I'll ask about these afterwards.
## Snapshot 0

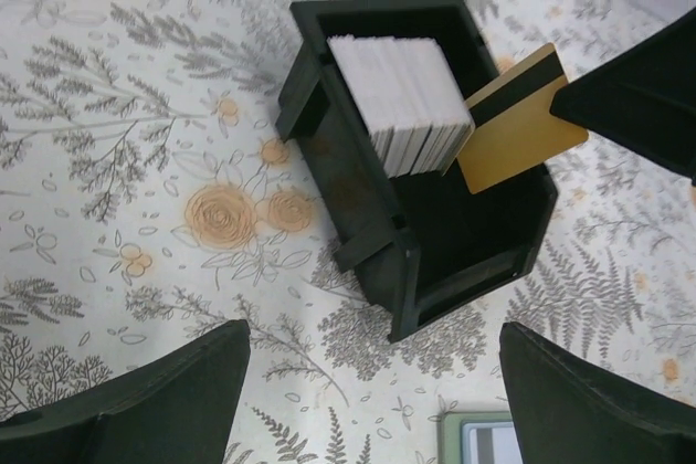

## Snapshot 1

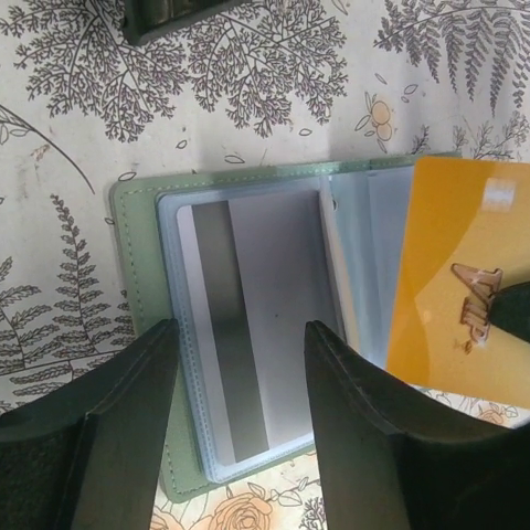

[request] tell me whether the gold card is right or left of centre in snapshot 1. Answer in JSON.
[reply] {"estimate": "right"}
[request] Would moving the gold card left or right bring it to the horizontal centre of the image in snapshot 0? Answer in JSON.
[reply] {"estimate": "left"}
